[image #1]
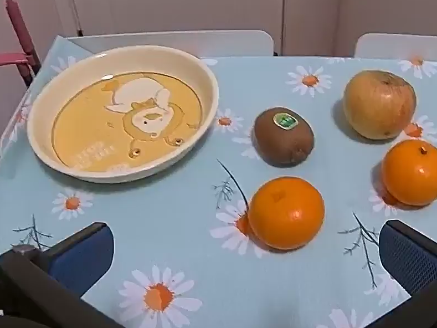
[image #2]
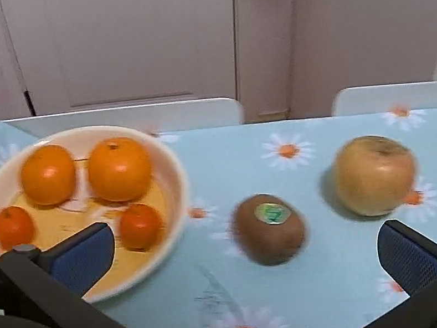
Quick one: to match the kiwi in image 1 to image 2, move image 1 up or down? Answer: Down
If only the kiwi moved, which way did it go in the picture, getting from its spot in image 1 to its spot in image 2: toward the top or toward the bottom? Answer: Toward the bottom
